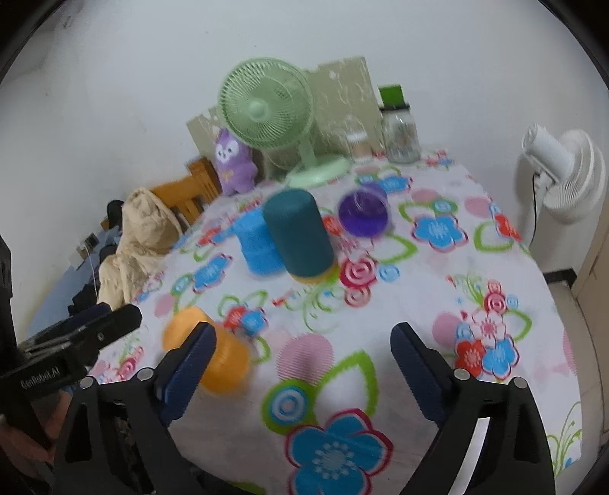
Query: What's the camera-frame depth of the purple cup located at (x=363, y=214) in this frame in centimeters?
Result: 35.6
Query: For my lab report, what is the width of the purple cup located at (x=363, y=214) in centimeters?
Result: 7.2
